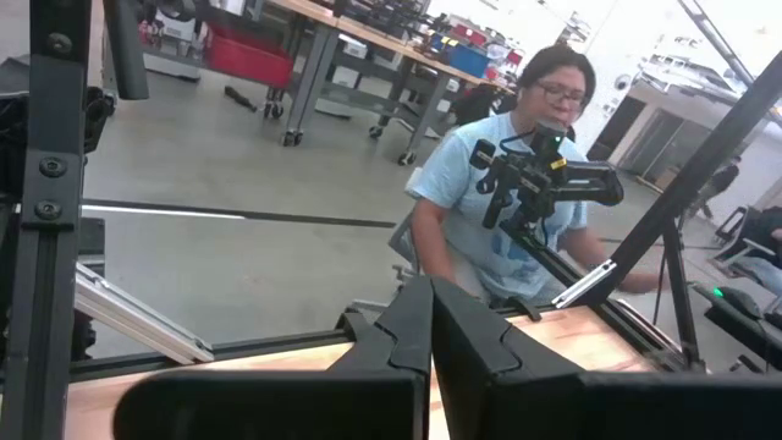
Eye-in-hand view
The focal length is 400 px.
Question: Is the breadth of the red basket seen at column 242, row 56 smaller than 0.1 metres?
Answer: No.

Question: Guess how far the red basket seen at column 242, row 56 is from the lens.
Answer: Approximately 2.611 metres.

